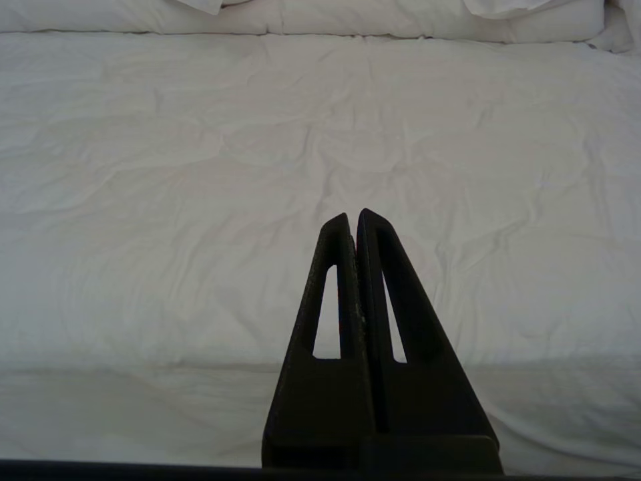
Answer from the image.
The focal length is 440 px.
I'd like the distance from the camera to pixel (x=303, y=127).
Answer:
0.744 m
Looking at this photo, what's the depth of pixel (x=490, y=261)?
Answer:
0.516 m
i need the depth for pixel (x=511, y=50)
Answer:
1.122 m
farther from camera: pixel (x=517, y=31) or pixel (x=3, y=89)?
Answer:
pixel (x=517, y=31)
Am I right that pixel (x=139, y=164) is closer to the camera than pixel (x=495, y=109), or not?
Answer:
yes
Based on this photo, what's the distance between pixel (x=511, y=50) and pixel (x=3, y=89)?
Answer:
1.149 m
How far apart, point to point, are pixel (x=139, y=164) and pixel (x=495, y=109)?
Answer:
0.660 m
